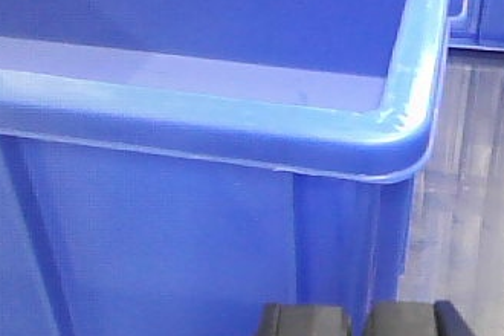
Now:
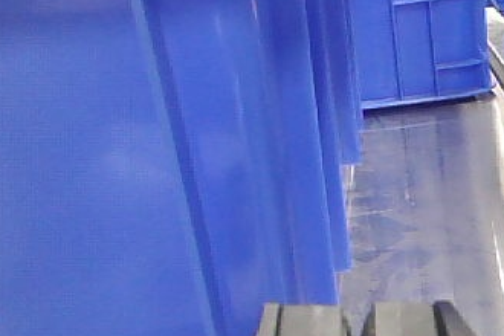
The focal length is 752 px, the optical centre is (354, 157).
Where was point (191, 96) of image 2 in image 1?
[315, 237]
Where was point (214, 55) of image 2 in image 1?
[339, 218]
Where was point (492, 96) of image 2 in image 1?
out of view
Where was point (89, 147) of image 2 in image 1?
[230, 249]
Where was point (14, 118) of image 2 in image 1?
[178, 220]
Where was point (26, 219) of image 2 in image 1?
[174, 278]
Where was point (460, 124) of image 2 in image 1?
out of view
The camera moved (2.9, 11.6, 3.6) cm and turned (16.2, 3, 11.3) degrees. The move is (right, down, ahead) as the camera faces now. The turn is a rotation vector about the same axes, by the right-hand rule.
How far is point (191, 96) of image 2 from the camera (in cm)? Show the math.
Match in image 1: (315, 237)
Lens distortion: small
Corrected for the turn = (315, 237) rotated by (-16.2, -3, -11.3) degrees = (311, 475)
Shift in y = 475 - 96 = 379 px
Pixels from centre = 475 - 157 = 318 px
Depth = (focal length * move down - pixels from centre * move ahead) / shift = (752 * 11.6 - 318 * 3.6) / 379 = (8723.2 - 1144.8) / 379 = 7578.4 / 379 = 20.0 cm
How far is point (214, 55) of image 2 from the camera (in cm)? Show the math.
Match in image 1: (339, 218)
Lens distortion: small
Corrected for the turn = (339, 218) rotated by (-16.2, -3, -11.3) degrees = (332, 448)
Shift in y = 448 - 55 = 393 px
Pixels from centre = 448 - 157 = 291 px
Depth = (focal length * move down - pixels from centre * move ahead) / shift = (752 * 11.6 - 291 * 3.6) / 393 = (8723.2 - 1047.6) / 393 = 7675.6 / 393 = 19.5 cm
